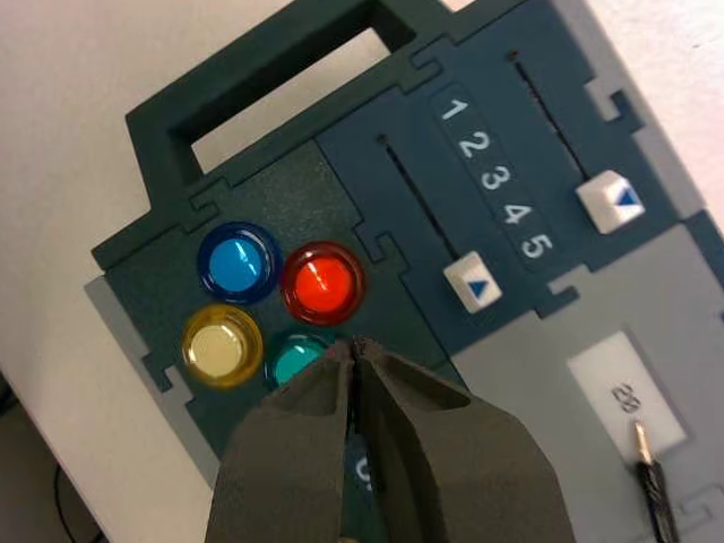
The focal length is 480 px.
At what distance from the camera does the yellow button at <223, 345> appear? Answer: ~17.7 centimetres
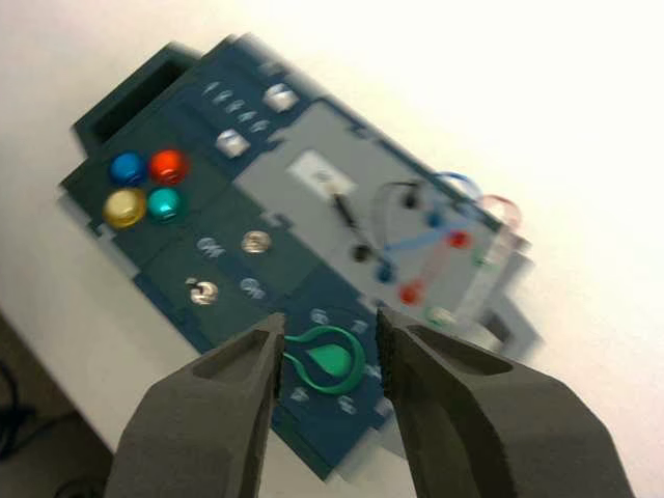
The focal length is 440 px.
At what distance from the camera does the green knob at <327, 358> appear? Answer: ~30.4 centimetres
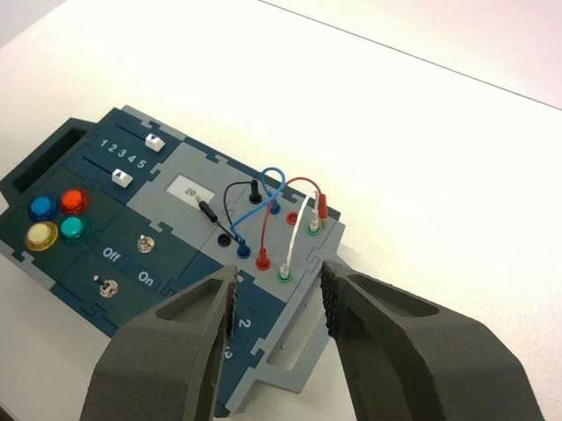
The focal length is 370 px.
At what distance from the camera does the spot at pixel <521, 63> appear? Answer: ~56.9 centimetres
